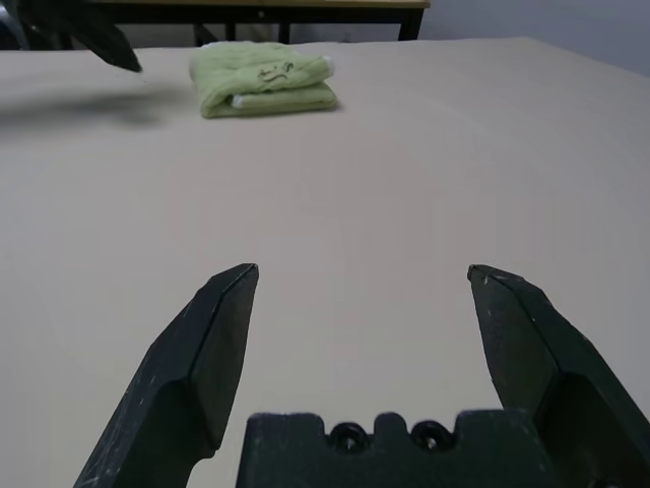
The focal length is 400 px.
Estimate, in the real 3D scene, the distance from the towel near x=265, y=82 to the spot at x=454, y=84.
a) 208 mm
b) 376 mm
c) 115 mm
b
Need the closer of the spot at x=521, y=98 and the towel near x=265, y=82 to the camera.
a) the towel near x=265, y=82
b) the spot at x=521, y=98
a
Tell me the distance from the viewpoint to the spot at x=109, y=332.
a) 144 mm
b) 232 mm
b
The spot at x=520, y=352 — depth?
a) 90 mm
b) 44 mm
c) 11 mm
d) 22 mm
a
For this image, determine the depth of the spot at x=454, y=84.
a) 689 mm
b) 354 mm
c) 1343 mm
a
